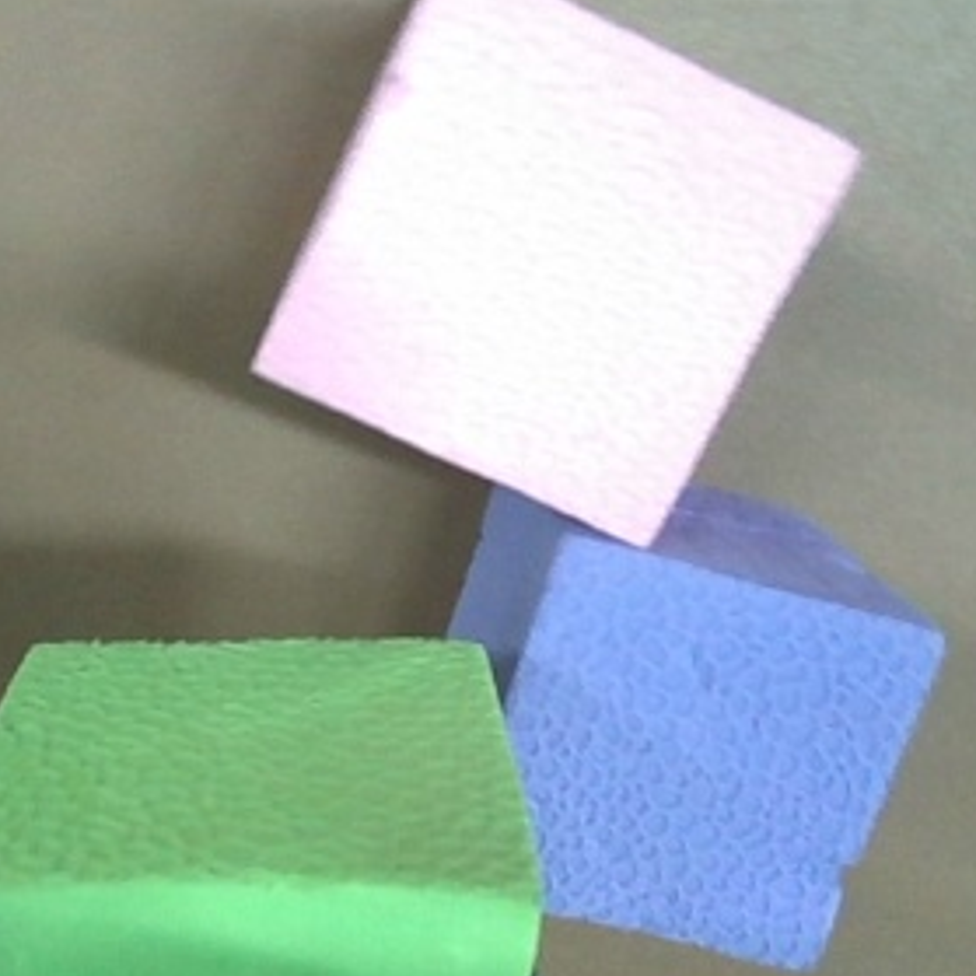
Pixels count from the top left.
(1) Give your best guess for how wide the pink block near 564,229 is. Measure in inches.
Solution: 2.3
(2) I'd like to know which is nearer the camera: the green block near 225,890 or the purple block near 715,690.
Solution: green block
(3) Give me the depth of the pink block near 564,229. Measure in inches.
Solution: 6.7
